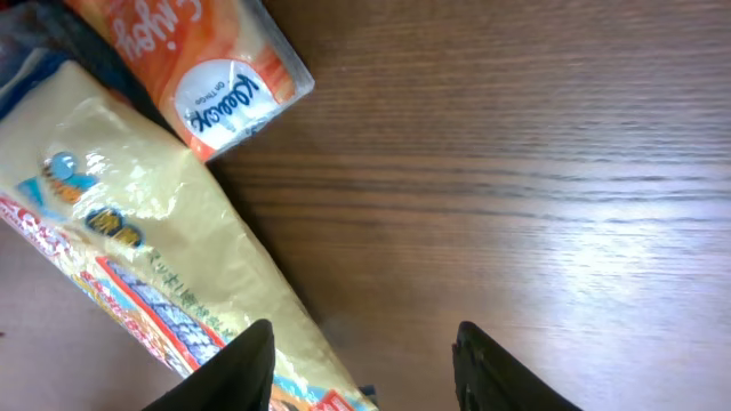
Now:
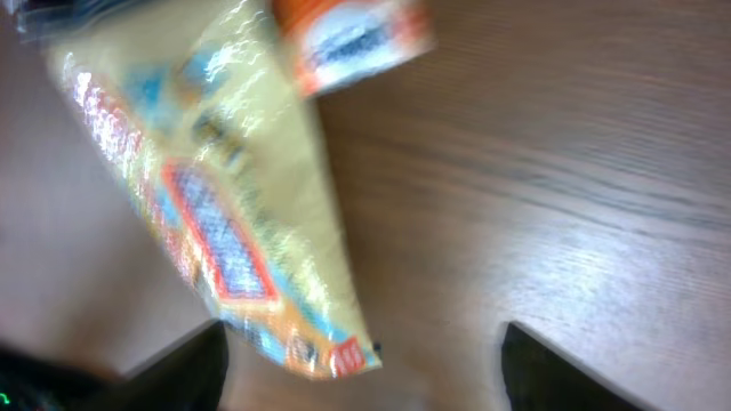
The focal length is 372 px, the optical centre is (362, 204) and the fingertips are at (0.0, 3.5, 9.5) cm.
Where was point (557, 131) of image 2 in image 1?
[486, 134]
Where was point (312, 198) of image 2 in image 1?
[240, 262]
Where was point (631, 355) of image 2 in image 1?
[650, 351]
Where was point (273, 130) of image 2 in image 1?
[175, 206]
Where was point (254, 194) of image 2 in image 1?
[172, 276]
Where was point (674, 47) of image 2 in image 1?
[589, 17]
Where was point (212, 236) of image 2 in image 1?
[165, 315]
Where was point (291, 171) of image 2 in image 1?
[211, 240]
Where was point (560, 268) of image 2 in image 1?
[540, 274]
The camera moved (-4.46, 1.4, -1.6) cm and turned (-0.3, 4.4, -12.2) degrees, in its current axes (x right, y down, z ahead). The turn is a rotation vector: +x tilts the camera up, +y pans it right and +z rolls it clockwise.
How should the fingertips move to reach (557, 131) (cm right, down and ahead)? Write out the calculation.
Match in image 1: (486, 134)
Lens distortion: small
Corrected for the turn = (486, 134) rotated by (0.3, -4.4, 12.2) degrees = (467, 158)
Parallax in x = 467 − 557 = -90 px
Pixels from centre = 467 − 362 = 105 px
Depth = (focal length × move right − pixels from centre × move ahead) / parallax = (372 × (-4.46) − 105 × (-1.6)) / (-90) = (-1659.12 − (-168)) / (-90) = -1491.12 / (-90) = 16.6 cm
Right of the camera = (x − centre x) × depth / focal length = (557 − 362) × 16.6 / 372 = 8.7 cm
Down from the camera = (y − centre y) × depth / focal length = (131 − 204) × 16.6 / 372 = -3.3 cm
Offset = (right, down, depth) − fingertips = (8.7, -3.3, 16.6) − (0.0, 3.5, 9.5) = (8.7, -6.8, 7.1) cm
Would closing now pinch that exact spot? no
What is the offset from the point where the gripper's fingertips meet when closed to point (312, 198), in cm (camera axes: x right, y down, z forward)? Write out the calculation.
Match in image 1: (240, 262)
Lens distortion: small
Corrected for the turn = (240, 262) rotated by (0.3, -4.4, 12.2) degrees = (198, 231)
Parallax in x = 198 − 312 = -114 px
Pixels from centre = 198 − 362 = -164 px
Depth = (focal length × move right − pixels from centre × move ahead) / parallax = (372 × (-4.46) − (-164) × (-1.6)) / (-114) = (-1659.12 − 262.4) / (-114) = -1921.52 / (-114) = 16.9 cm
Right of the camera = (x − centre x) × depth / focal length = (312 − 362) × 16.9 / 372 = -2.3 cm
Down from the camera = (y − centre y) × depth / focal length = (198 − 204) × 16.9 / 372 = -0.3 cm
Offset = (right, down, depth) − fingertips = (-2.3, -0.3, 16.9) − (0.0, 3.5, 9.5) = (-2.3, -3.8, 7.4) cm
Would closing now pinch that exact spot? no
